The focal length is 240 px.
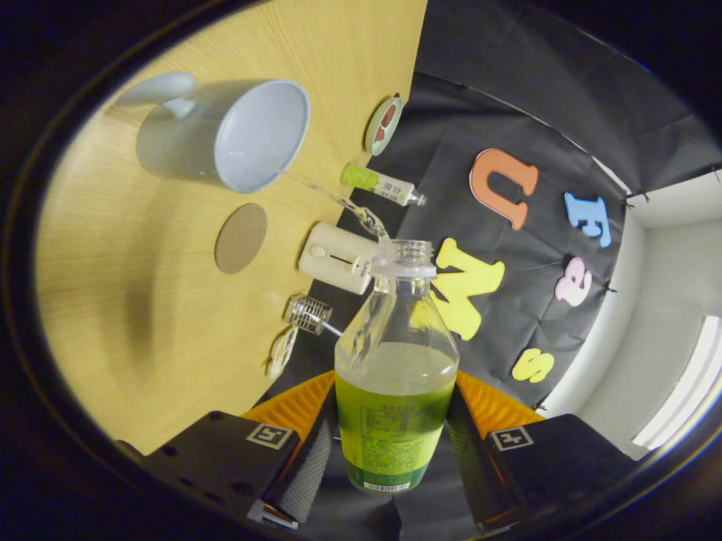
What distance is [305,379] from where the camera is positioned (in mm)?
894

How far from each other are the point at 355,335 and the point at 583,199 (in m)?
1.319

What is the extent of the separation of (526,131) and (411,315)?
1.172 m

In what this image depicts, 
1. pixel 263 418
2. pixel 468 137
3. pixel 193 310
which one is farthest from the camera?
pixel 468 137

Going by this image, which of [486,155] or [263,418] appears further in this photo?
[486,155]

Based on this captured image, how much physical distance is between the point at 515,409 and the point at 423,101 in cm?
108.5

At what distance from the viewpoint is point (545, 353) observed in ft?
2.834

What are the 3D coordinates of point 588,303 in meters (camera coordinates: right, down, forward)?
(1.163, 0.192, 0.823)

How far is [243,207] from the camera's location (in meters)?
0.309

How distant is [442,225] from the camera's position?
2.653 feet

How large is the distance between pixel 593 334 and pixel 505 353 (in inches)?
27.89

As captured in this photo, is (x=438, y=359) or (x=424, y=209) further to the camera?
(x=424, y=209)

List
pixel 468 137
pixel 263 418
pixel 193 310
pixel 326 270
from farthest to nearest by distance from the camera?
pixel 468 137
pixel 326 270
pixel 193 310
pixel 263 418

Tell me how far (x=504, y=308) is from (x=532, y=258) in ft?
0.907

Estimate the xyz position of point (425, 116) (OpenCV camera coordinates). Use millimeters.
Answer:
(218, -689, 730)

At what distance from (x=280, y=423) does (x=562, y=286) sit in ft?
3.959

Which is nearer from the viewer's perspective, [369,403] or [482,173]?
[369,403]

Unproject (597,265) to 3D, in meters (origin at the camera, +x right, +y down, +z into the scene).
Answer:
(1.209, -0.040, 0.797)

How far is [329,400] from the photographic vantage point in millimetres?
102

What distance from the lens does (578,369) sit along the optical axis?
89.8 centimetres

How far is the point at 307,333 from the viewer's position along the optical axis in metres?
0.874

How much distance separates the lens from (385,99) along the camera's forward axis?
1.738 feet

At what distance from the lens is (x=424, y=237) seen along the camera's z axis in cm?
81.7
